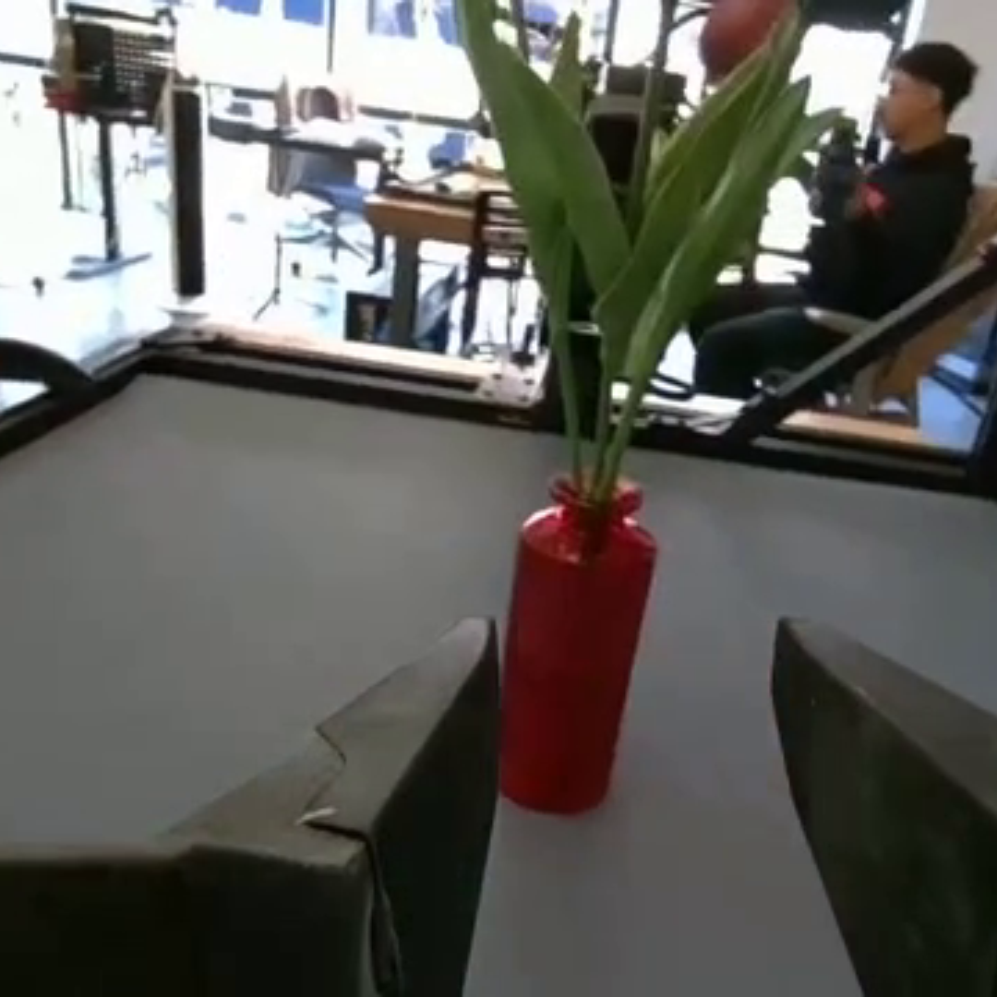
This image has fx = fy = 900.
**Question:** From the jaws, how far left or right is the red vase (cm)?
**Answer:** left 0.5 cm

